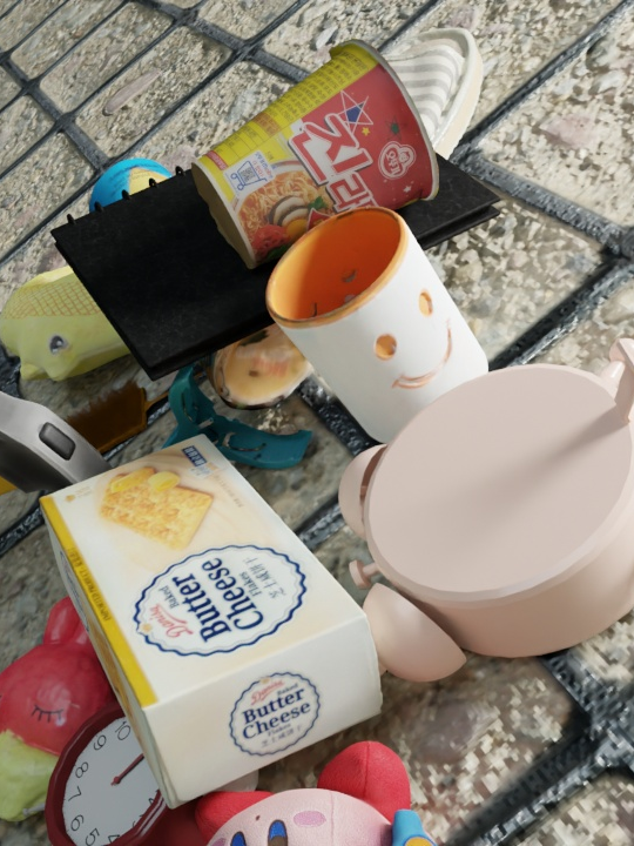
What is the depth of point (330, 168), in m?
0.554
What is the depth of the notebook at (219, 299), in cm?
66.6
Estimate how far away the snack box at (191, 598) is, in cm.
53.2
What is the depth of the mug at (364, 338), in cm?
57.9
